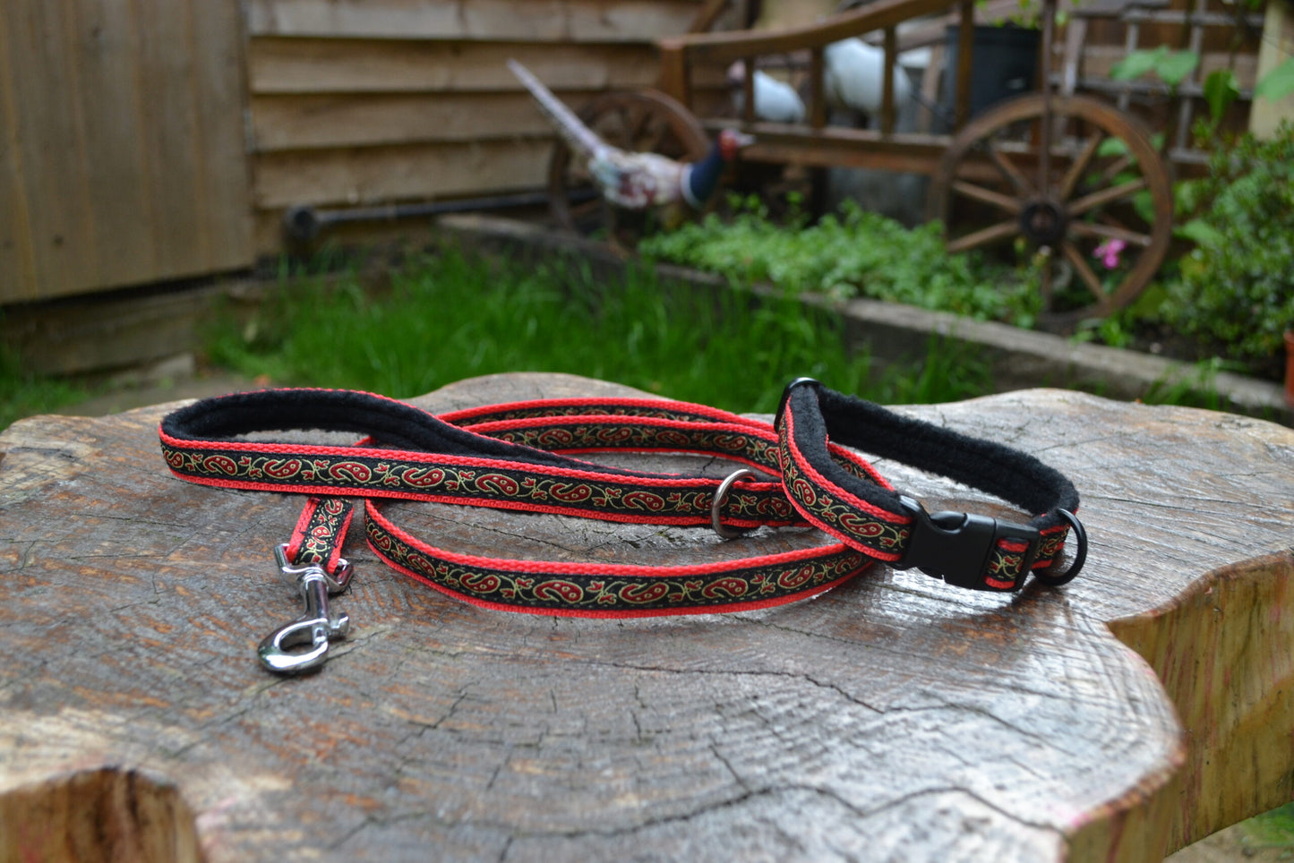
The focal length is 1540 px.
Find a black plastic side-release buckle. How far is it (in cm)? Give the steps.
Pixel: (962, 545)
Endpoints: (909, 538), (1037, 555)
Span in the image = sqrt((1037 - 909)^2 + (555 - 538)^2) = 129 px
Real span: about 5.5 cm
Distance from the camera = focal length * real span / span in the image = 1540 * 5.5 / 129 = 65.7 cm
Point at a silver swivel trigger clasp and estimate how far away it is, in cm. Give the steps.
Pixel: (308, 622)
Endpoints: (287, 673), (339, 559)
Span in the image = sqrt((339 - 287)^2 + (673 - 559)^2) = 125 px
Real span: about 5.1 cm
Distance from the camera = focal length * real span / span in the image = 1540 * 5.1 / 125 = 62.8 cm
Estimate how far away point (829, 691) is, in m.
0.613
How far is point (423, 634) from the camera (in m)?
0.644
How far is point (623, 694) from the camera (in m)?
0.615
